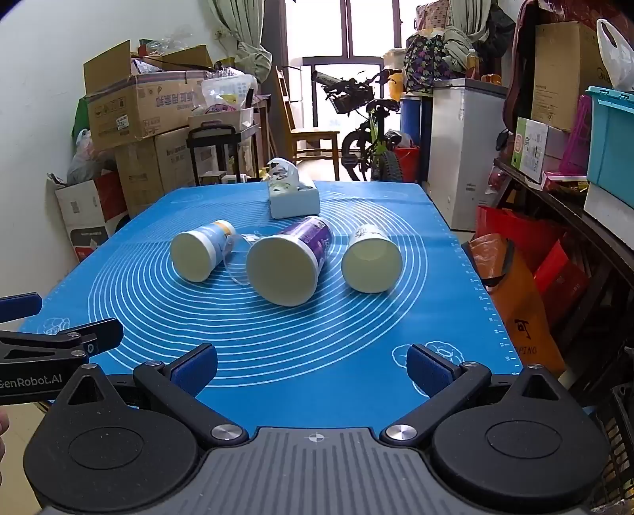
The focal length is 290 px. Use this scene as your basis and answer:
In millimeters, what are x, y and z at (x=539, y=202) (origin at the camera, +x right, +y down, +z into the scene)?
(932, -326, 947)

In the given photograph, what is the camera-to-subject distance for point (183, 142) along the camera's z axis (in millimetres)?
958

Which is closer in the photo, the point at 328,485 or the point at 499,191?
the point at 328,485

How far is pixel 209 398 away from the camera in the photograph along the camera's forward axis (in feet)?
0.759

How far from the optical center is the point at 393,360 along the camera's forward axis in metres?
0.262

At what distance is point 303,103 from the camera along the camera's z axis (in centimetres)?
272.0

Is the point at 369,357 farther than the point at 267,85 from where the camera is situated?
No

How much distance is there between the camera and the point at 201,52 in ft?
3.080

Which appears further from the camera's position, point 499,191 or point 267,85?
point 267,85

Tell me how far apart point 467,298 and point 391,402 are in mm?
181

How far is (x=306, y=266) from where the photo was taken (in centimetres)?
30.2

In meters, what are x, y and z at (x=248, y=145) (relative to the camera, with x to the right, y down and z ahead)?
(-0.405, -0.801, 1.611)

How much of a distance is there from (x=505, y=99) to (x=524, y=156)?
0.367 m

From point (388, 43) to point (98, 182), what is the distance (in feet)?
9.730

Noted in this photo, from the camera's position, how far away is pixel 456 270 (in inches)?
15.02

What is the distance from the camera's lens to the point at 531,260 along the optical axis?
884mm

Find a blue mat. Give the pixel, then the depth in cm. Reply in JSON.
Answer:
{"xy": [357, 357], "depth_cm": 26.8}

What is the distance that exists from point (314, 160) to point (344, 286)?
2563 mm
